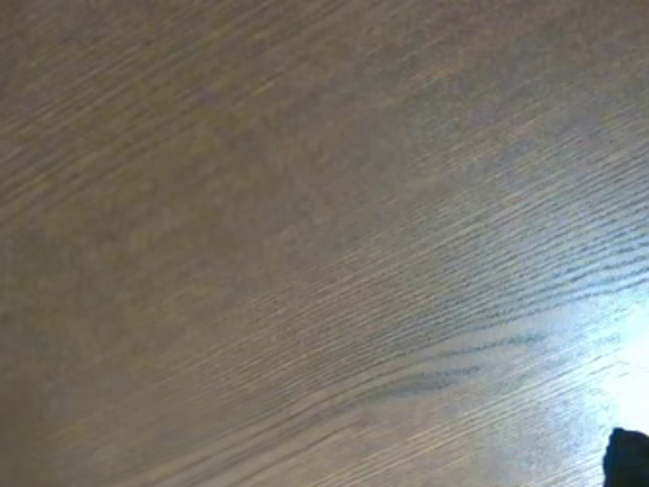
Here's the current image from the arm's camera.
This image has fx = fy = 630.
What's the camera's distance to the point at x=479, y=260? Reply in plain English.
Answer: 30.2 cm from the camera.
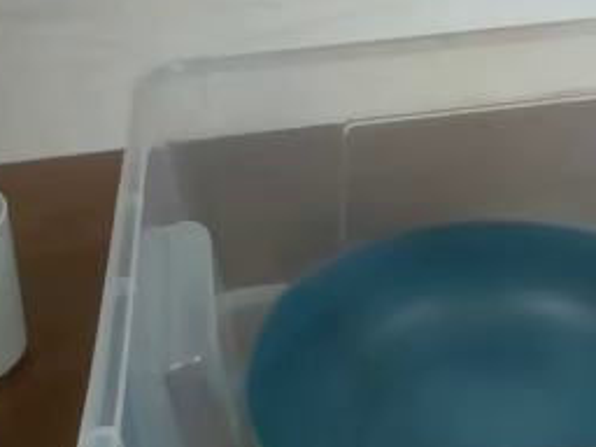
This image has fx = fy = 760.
What's the camera's distance to the point at x=364, y=182? Reply in plain English.
Answer: 39.9 cm from the camera.
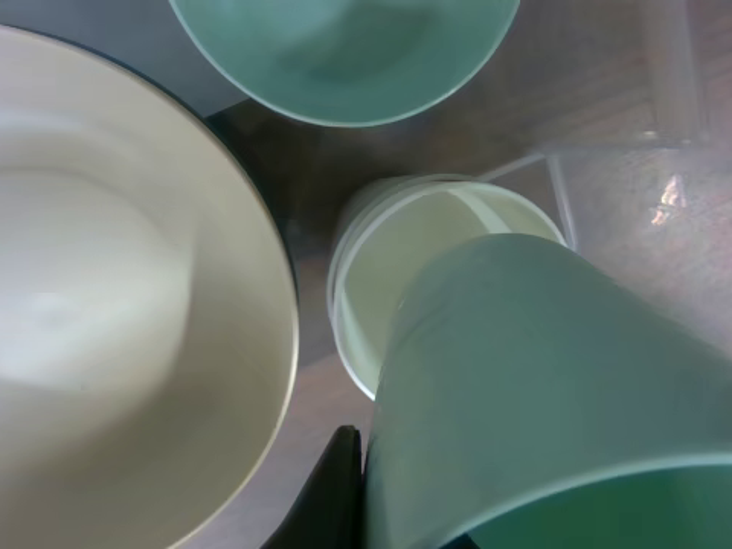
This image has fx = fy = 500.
What's the camera's distance to the point at x=136, y=377? Reply in plain English.
Answer: 22.8 cm from the camera.
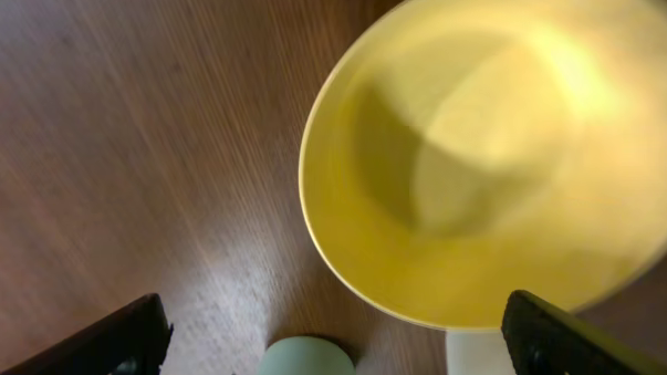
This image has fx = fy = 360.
What's the camera's distance to the point at x=426, y=68? Reply in plain English.
Answer: 13.7 cm from the camera.
